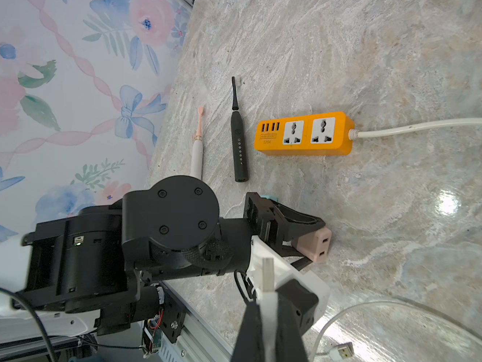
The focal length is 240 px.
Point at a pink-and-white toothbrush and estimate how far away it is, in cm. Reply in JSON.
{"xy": [197, 146], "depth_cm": 54.8}
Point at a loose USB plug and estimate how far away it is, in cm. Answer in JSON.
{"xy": [340, 351], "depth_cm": 29.2}
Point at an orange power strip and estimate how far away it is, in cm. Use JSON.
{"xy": [303, 133], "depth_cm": 35.7}
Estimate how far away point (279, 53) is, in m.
0.47
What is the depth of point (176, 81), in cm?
70.8
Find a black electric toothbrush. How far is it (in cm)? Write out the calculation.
Position in the image: (239, 137)
Endpoints: (232, 76), (242, 182)
Span in pixels = sqrt((242 - 232)^2 + (182 - 76)^2) = 106 px
Real span ≈ 22.0 cm
Depth = focal length * real span / span in pixels = 240 * 22.0 / 106 = 49.8 cm
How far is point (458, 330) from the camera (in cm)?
23.6
